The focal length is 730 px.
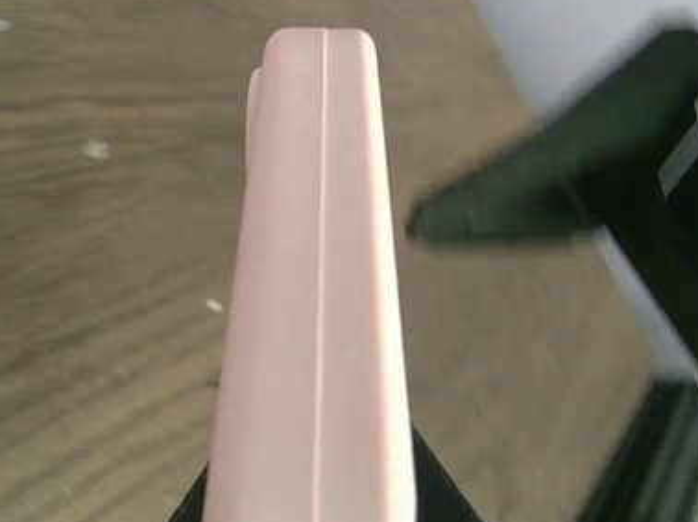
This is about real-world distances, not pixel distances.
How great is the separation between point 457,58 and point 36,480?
18.56 inches

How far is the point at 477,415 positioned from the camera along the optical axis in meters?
0.444

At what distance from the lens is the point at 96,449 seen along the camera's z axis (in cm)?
26.4

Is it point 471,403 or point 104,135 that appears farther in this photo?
point 471,403

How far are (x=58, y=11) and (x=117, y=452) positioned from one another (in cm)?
19.5

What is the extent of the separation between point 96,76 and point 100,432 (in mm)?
157

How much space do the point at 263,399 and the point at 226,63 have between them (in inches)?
13.79

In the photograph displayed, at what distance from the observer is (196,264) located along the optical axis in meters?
0.326

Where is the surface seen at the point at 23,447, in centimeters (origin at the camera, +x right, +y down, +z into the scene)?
(-11.1, 6.3, 24.5)

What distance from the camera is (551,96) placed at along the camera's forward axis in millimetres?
702

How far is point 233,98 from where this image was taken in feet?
1.250

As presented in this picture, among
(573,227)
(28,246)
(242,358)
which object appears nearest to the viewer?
(242,358)

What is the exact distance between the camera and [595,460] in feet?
1.738

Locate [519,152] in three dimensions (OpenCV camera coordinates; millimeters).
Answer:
(38, -25, 163)

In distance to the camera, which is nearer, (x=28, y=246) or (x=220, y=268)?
(x=28, y=246)

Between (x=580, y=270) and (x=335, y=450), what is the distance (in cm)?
60.0

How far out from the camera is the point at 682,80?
16.6cm

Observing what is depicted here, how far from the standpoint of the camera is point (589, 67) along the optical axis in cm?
67.5

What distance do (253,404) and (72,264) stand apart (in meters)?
0.242

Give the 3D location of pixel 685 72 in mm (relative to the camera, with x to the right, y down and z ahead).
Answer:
(78, -44, 166)

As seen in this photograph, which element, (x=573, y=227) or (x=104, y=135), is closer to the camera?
(x=573, y=227)

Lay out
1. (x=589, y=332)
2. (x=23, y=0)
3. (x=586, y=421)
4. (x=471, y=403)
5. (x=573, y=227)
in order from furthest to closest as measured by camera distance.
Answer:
(x=589, y=332) → (x=586, y=421) → (x=471, y=403) → (x=23, y=0) → (x=573, y=227)

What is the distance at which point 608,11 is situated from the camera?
653 millimetres
